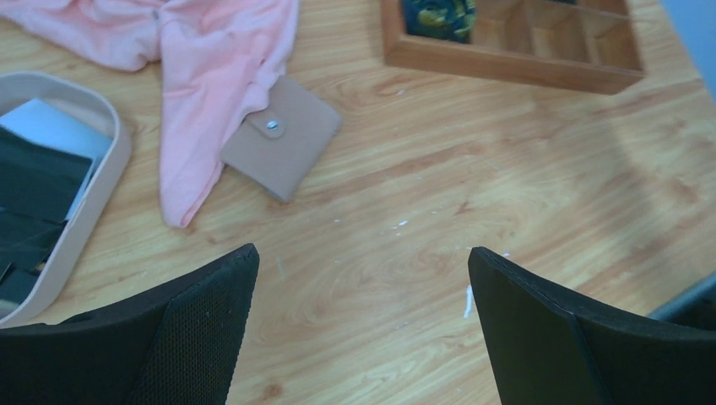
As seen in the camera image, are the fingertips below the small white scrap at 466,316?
No.
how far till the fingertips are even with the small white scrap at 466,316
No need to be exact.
3 in.
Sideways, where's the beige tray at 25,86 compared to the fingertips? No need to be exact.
11 in to the left.
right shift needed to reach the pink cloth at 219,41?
No.
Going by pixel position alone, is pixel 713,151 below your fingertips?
No.
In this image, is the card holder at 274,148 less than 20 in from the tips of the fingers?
Yes.
